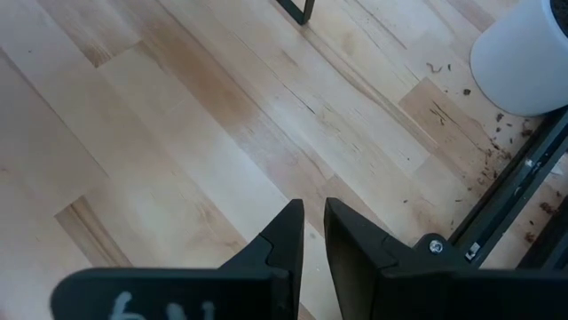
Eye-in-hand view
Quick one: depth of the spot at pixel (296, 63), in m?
0.268 m

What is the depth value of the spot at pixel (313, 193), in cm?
24.0 cm

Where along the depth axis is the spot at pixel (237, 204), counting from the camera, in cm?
22.9 cm

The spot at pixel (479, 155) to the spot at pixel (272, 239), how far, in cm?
27.3 cm

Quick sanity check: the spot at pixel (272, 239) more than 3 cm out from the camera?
yep

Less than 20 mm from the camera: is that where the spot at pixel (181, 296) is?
nope

